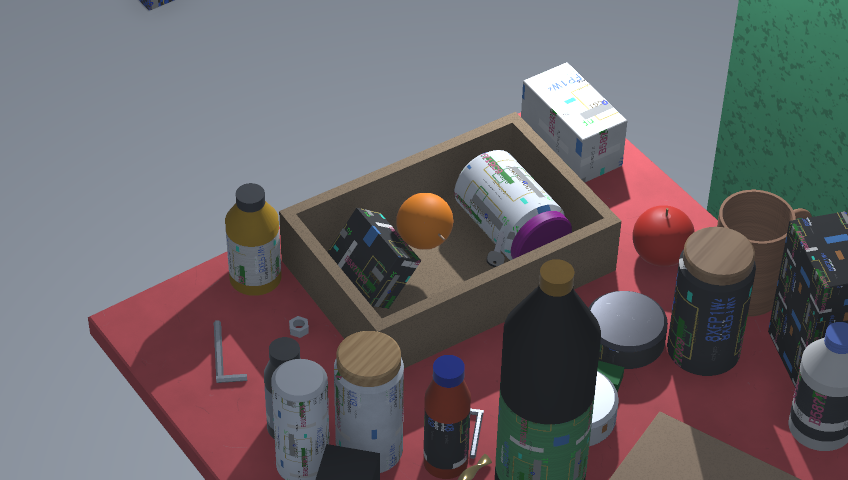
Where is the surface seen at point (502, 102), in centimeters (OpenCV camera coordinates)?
(14.1, -24.8, 382.3)

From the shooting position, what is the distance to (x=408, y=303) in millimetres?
2242

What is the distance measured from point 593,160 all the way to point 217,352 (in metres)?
0.483

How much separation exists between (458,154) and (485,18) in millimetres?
1702

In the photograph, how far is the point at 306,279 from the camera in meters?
2.241

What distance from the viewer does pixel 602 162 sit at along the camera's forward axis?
237.2cm

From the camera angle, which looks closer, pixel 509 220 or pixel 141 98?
pixel 509 220

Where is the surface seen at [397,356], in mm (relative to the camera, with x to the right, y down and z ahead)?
(-25, 110, 1998)

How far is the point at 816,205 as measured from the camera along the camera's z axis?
8.682 ft

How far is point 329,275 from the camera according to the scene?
2.175m

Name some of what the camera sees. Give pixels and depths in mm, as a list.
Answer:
- key (496, 253): 2221 mm
- nut (298, 322): 2218 mm

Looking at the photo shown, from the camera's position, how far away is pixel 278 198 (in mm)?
3643

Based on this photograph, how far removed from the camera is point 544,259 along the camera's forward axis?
2197 millimetres

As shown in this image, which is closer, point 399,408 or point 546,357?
point 546,357

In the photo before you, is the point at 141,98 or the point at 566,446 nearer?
the point at 566,446

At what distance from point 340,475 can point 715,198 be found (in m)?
0.983

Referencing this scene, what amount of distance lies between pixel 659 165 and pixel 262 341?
163.3 cm

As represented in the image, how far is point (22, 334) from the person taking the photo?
3418 mm
